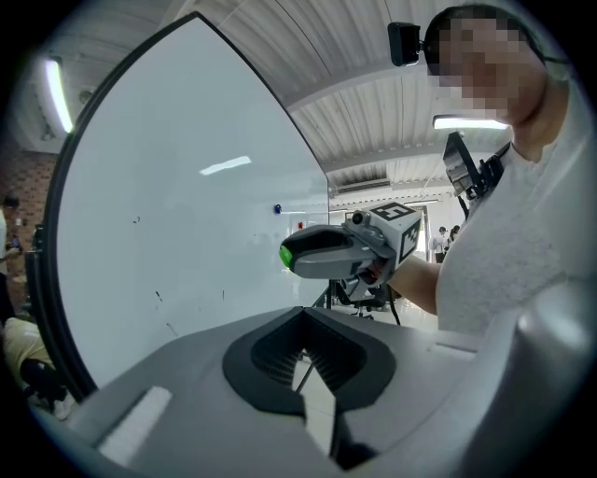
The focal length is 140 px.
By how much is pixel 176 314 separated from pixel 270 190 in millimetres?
380

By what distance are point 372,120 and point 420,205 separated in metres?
4.108

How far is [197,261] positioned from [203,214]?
0.280ft

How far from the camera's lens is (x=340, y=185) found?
12.884 feet

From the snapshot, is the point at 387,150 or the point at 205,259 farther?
the point at 387,150

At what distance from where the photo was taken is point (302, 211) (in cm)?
63.4

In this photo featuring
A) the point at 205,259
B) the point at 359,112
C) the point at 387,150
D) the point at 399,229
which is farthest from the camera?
the point at 387,150

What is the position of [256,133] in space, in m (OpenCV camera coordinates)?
(-0.127, -0.306, 0.349)

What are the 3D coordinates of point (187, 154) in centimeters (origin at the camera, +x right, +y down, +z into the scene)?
(-19.4, -14.4, 18.2)

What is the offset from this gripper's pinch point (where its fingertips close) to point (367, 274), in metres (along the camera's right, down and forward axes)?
(0.086, -0.003, 0.070)

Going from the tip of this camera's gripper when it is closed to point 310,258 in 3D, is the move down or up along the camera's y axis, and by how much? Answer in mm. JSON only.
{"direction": "up", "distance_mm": 32}

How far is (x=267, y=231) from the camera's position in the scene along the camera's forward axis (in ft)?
1.296

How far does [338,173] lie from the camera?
3.308 m

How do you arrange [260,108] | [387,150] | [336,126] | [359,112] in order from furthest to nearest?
[387,150], [336,126], [359,112], [260,108]

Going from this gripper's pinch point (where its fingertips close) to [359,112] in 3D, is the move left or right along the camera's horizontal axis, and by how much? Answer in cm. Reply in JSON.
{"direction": "right", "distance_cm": 82.2}

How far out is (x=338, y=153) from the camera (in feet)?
8.324

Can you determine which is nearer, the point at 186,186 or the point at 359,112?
the point at 186,186

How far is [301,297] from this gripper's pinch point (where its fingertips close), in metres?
0.524

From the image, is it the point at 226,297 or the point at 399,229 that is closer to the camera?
the point at 399,229

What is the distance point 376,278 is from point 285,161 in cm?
50.6

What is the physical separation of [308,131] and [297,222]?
2.185 metres

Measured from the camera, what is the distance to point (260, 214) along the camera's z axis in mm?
371

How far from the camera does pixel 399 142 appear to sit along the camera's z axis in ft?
6.373

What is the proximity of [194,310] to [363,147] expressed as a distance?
3.083 m

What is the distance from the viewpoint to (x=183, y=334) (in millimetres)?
165

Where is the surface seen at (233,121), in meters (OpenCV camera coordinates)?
(-0.163, -0.286, 0.269)

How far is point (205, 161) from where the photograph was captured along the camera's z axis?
0.719 ft
